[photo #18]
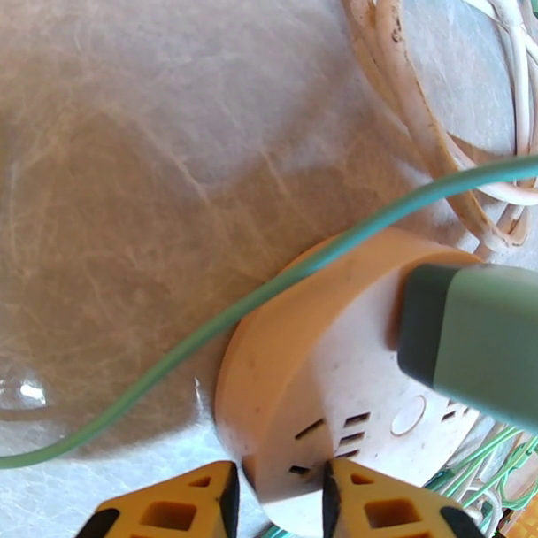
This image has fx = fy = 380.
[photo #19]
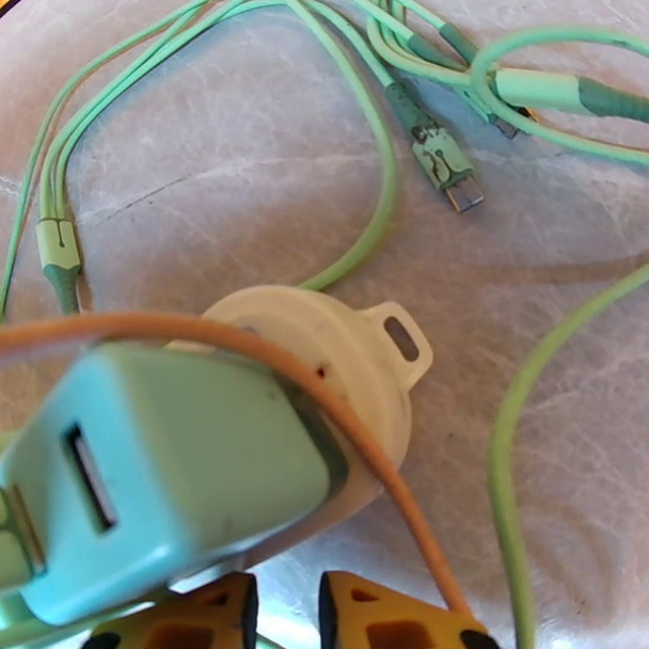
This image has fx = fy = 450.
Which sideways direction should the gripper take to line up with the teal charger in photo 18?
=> Right
